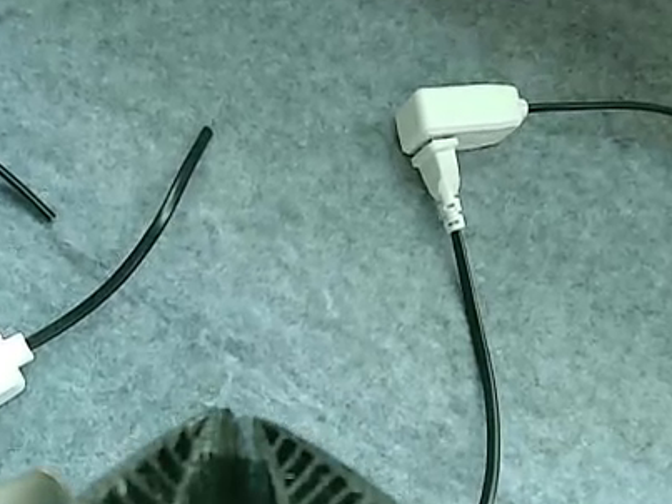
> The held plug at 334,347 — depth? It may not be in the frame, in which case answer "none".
none
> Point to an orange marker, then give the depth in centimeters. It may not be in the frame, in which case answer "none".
none
> Where in the image do you see a small plug, and how far from the camera (in centimeters)? It may not be in the frame, in which case answer "none".
441,171, 32.5 centimeters
